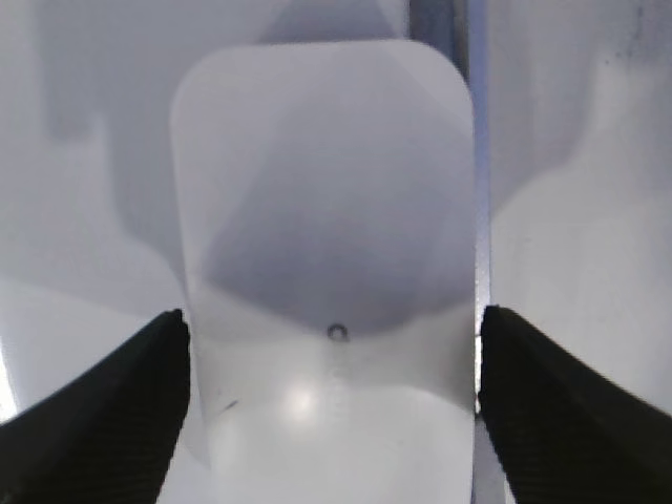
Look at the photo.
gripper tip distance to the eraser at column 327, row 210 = 32 mm
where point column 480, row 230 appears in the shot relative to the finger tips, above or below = above
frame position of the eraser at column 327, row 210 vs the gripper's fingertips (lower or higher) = higher
